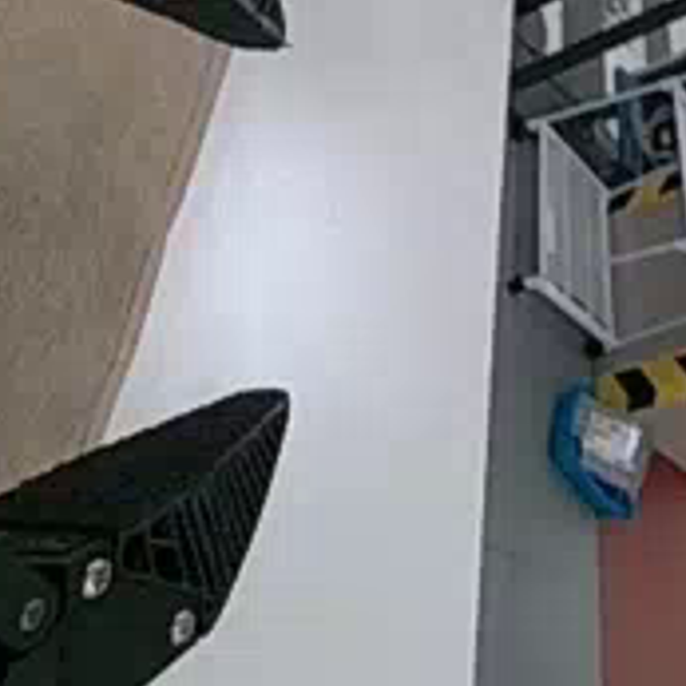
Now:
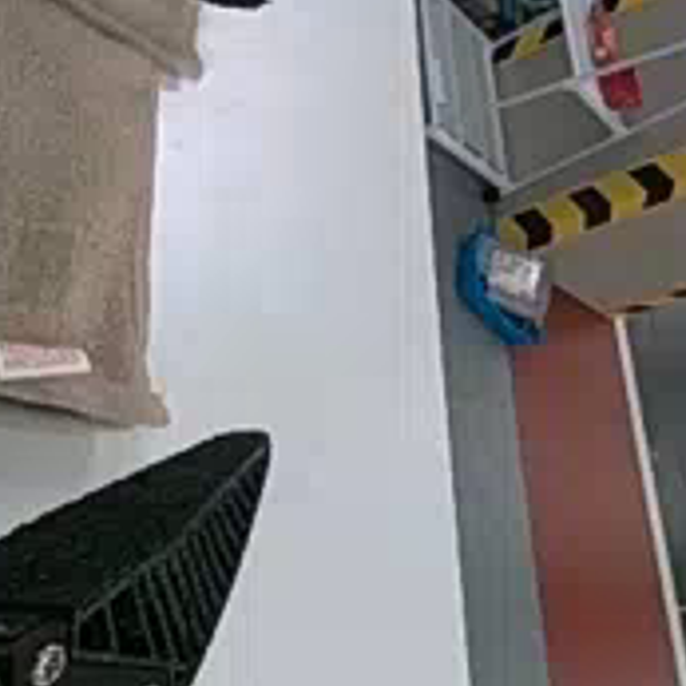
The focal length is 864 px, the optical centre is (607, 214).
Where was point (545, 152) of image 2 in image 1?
[655, 312]
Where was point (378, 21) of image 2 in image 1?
[454, 248]
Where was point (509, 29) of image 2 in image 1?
[627, 179]
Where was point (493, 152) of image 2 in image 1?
[601, 308]
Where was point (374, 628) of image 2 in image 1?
out of view
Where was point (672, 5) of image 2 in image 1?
out of view
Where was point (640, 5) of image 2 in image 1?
out of view
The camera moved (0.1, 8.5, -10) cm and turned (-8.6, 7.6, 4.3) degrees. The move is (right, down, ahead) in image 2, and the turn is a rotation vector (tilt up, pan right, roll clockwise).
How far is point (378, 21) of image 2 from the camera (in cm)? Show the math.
In image 1: (454, 248)
Lens distortion: small
With the camera's turn undone = (454, 248) rotated by (8.6, -7.6, -4.3) degrees = (329, 133)
Disparity in y = 133 - 21 = 112 px
Pixels from centre = 133 - 214 = -81 px
Depth = (focal length × move down - pixels from centre × move ahead) / disparity = (864 × 8.5 - (-81) × (-10)) / 112 = (7344 - 810) / 112 = 6534 / 112 = 58.3 cm
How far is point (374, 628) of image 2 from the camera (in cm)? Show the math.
In image 1: out of view, so can't triangulate
Depth by eye ≈ 38.0 cm
